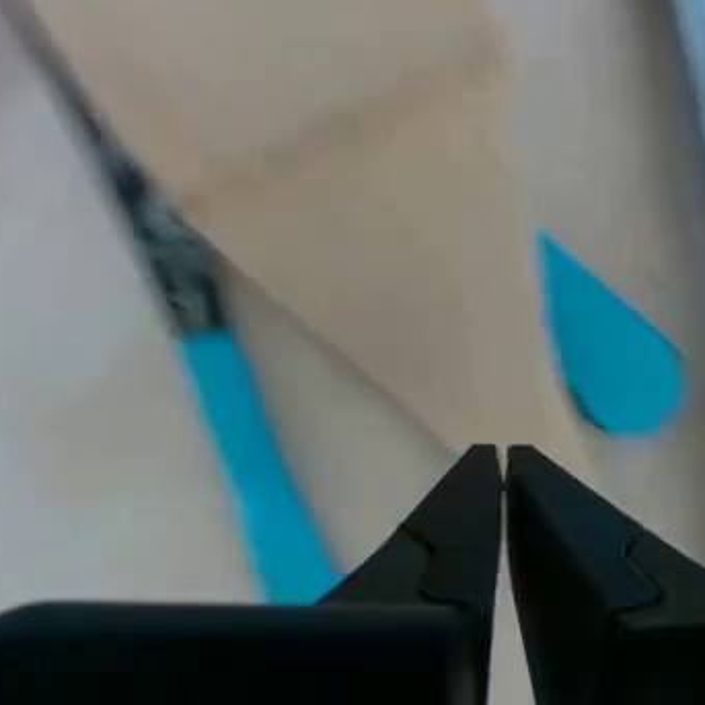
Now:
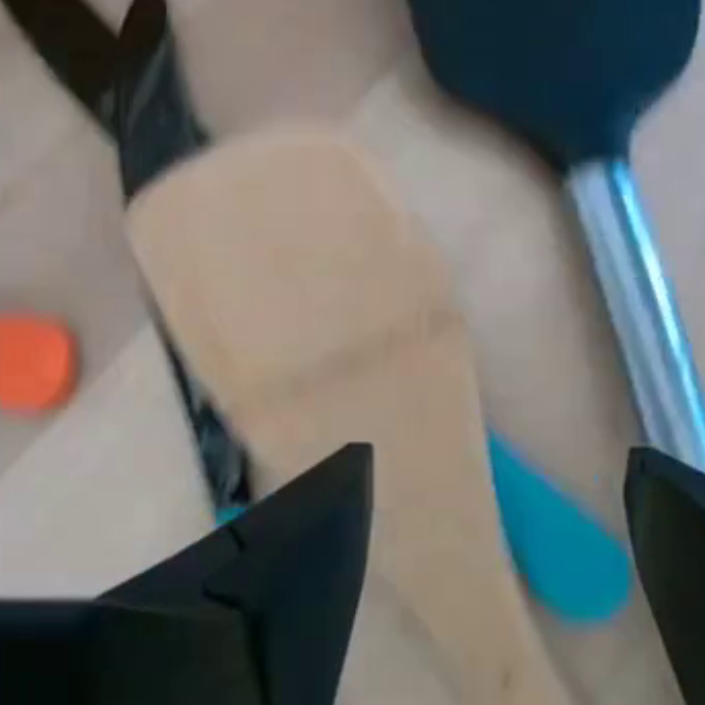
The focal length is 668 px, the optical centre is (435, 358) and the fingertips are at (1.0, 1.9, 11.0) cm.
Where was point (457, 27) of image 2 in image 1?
out of view
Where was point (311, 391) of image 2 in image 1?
[290, 167]
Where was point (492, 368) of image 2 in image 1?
[528, 117]
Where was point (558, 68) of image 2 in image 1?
out of view
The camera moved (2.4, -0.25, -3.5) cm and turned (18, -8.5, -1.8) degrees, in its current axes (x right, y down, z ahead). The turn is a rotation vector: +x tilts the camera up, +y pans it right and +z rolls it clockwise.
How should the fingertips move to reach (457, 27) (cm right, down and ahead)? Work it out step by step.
Same point in image 1: out of view, so can't triangulate
Estimated depth ~ 15.4 cm
Right of the camera = (x - centre x) * depth / focal length = (457 - 435) * 15.4 / 668 = 0.5 cm
Down from the camera = (y - centre y) * depth / focal length = (27 - 358) * 15.4 / 668 = -7.6 cm
From the fingertips = (right, down, depth) - fingertips = (0.5, -7.6, 15.4) - (1.0, 1.9, 11.0) = (-0.5, -9.5, 4.4) cm
Would closing now pinch that exact spot? no
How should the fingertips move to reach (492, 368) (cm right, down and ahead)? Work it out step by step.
Same point in image 1: (528, 117)
Lens distortion: small
Without the rotation = (528, 117) rotated by (-18, 8.5, 1.8) degrees = (628, 337)
Parallax in x = 628 - 492 = 136 px
Pixels from centre = 628 - 435 = 193 px
Depth = (focal length * move right - pixels from centre * move ahead) / parallax = (668 * 2.4 - 193 * (-3.5)) / 136 = (1603.2 - (-675.5)) / 136 = 2278.7 / 136 = 16.8 cm
Right of the camera = (x - centre x) * depth / focal length = (492 - 435) * 16.8 / 668 = 1.4 cm
Down from the camera = (y - centre y) * depth / focal length = (368 - 358) * 16.8 / 668 = 0.3 cm
From the fingertips = (right, down, depth) - fingertips = (1.4, 0.3, 16.8) - (1.0, 1.9, 11.0) = (0.4, -1.6, 5.8) cm
Would closing now pinch that exact spot? no
